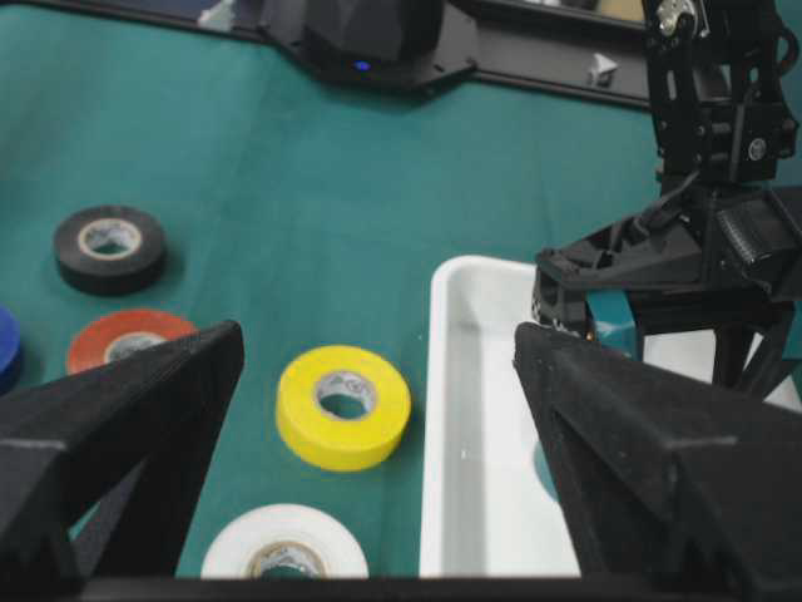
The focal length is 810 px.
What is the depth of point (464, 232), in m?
0.587
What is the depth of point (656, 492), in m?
0.092
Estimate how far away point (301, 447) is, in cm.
42.4
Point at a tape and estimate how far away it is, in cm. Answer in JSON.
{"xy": [332, 442], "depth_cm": 41.8}
